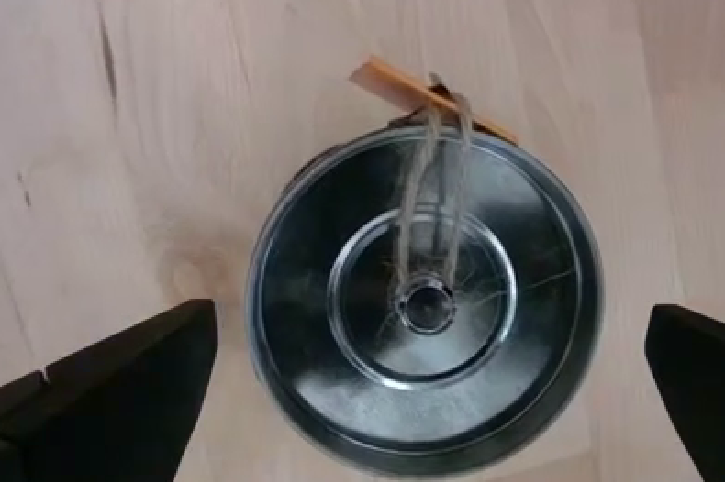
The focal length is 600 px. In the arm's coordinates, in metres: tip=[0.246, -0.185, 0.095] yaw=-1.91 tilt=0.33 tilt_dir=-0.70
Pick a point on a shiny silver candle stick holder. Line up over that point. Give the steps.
Shiny silver candle stick holder: pixel (423, 328)
Spot straight below the gripper: (413, 311)
Offset right in the picture ≈ 0.002 m
Offset up in the picture ≈ -0.003 m
Picture right, in the arm's axes = (cos(yaw), sin(yaw)) = (cos(-1.91), sin(-1.91)) = (-0.333, -0.943)
Picture up, in the arm's axes = (-sin(yaw), cos(yaw)) = (0.943, -0.333)
Move = offset right × picture right + offset up × picture up = 0.002 × (-0.333, -0.943) + (-0.003) × (0.943, -0.333) = (-0.003, -0.001) m
Goal = tip + move = (0.246, -0.185) + (-0.003, -0.001) = (0.243, -0.186) m
Length of the move = √((-0.003)² + (-0.001)²) = 0.003 m
Lined up before moving (within 0.02 m)? 0.003 < 0.02, so yes
